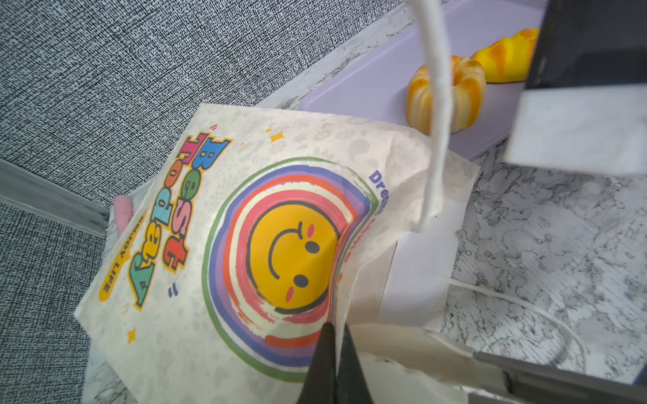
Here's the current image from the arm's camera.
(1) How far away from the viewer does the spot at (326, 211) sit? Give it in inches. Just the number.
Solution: 5.1
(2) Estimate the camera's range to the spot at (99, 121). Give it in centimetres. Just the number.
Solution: 40.3
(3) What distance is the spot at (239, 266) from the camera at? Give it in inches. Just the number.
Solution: 5.2
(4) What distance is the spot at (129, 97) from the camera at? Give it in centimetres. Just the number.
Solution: 40.2
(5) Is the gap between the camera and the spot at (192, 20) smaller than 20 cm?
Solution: no
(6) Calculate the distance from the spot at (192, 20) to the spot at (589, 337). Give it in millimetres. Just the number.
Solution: 609
